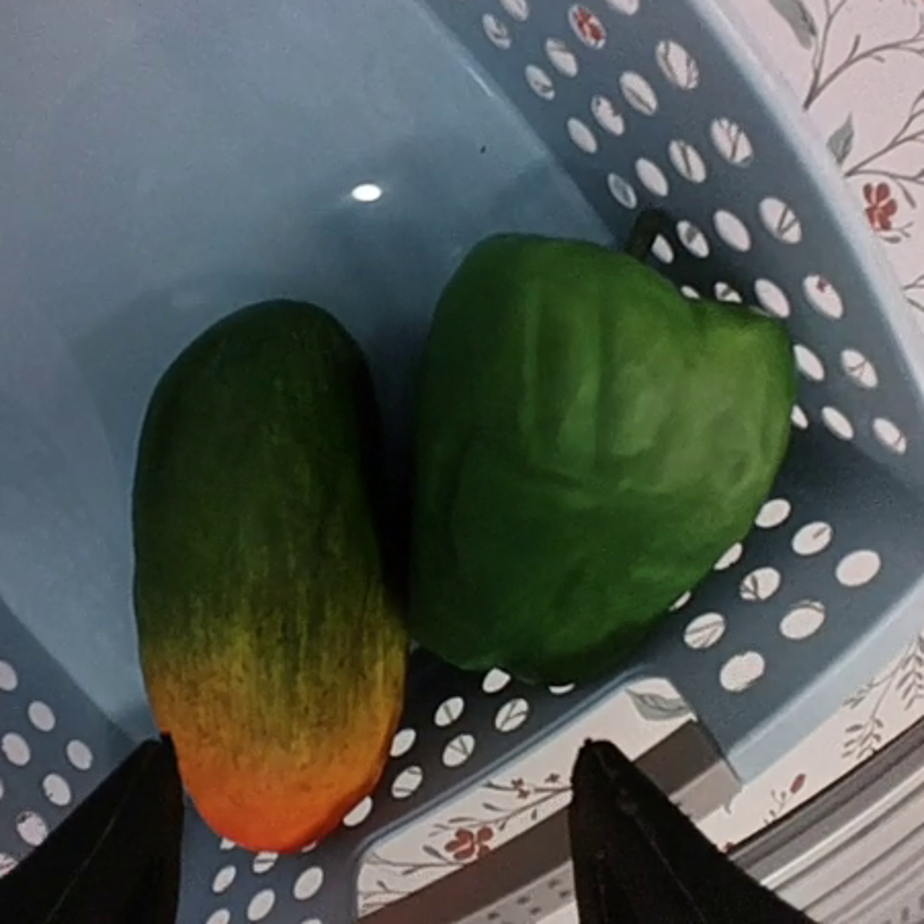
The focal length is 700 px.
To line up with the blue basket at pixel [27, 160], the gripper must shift left.
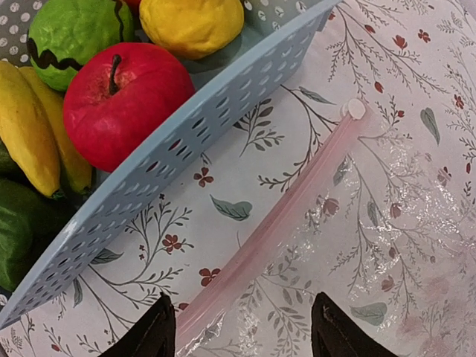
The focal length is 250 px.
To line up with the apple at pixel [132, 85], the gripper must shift left.
